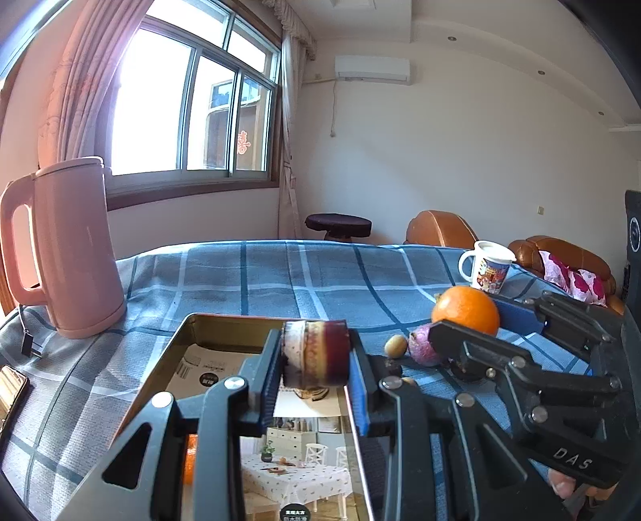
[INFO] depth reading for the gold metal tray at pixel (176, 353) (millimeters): 195
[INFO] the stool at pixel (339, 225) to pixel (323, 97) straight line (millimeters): 1500
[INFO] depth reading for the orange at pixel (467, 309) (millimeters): 102
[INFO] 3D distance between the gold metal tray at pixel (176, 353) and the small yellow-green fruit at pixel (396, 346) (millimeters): 224
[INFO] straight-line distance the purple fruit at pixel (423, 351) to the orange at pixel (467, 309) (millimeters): 141
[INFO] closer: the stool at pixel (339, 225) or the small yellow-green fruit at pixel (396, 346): small yellow-green fruit
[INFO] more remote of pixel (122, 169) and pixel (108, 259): pixel (122, 169)
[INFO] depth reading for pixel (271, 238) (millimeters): 2382
